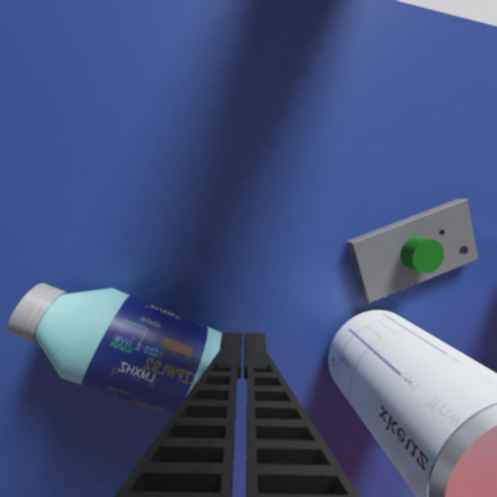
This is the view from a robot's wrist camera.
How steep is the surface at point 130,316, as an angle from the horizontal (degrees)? 61
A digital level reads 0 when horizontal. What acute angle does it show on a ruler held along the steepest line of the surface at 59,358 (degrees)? 34
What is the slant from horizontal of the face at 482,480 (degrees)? 0
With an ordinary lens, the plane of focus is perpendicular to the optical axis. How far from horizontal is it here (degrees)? 12
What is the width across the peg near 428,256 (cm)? 2.5
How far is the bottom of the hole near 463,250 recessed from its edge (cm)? 0.4
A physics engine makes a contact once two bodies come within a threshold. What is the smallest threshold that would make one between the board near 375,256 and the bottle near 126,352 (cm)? 10.6
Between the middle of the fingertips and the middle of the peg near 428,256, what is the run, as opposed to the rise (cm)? 14.0
